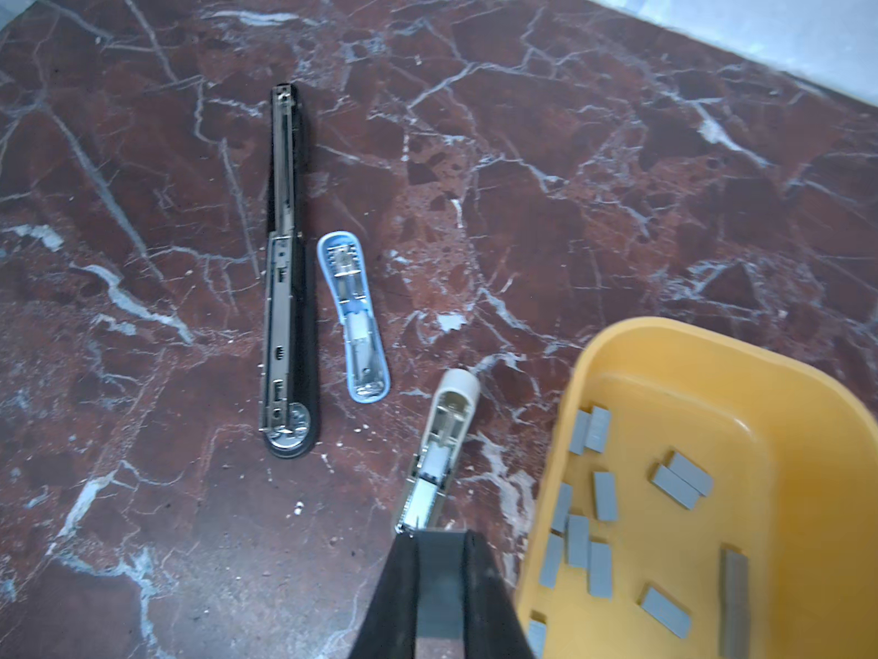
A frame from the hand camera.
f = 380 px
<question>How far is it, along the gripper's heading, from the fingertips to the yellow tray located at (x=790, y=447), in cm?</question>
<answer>About 11.6 cm.</answer>
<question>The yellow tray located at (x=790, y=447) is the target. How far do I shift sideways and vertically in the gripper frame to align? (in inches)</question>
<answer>Shift 8.8 in to the right and 3.0 in down.</answer>
